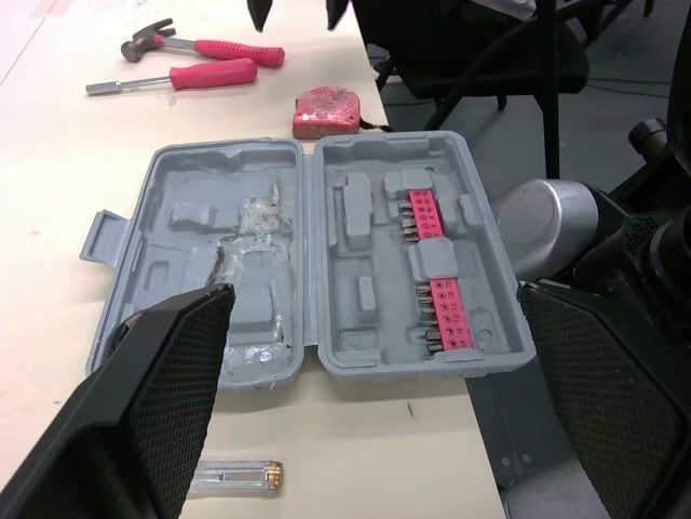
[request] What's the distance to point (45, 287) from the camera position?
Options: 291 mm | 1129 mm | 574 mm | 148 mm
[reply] 291 mm
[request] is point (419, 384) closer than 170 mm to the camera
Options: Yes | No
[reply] No
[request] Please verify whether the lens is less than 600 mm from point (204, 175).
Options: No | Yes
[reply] Yes
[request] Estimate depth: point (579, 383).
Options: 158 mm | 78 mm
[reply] 78 mm
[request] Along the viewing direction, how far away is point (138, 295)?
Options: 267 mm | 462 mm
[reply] 267 mm
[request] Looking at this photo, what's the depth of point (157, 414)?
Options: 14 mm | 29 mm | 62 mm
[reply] 62 mm
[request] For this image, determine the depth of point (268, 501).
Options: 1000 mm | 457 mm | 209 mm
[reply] 209 mm
